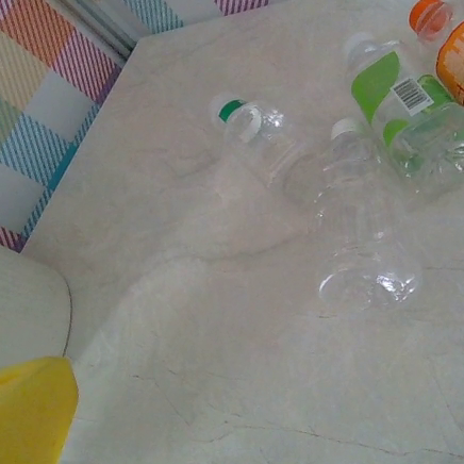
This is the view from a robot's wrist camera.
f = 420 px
best vertical move in the frame to get away from the white cap near column 362, row 36: down
Keeping the gripper fixed, to line up with it the white cap near column 362, row 36 would have to be pushed in this view to the left.
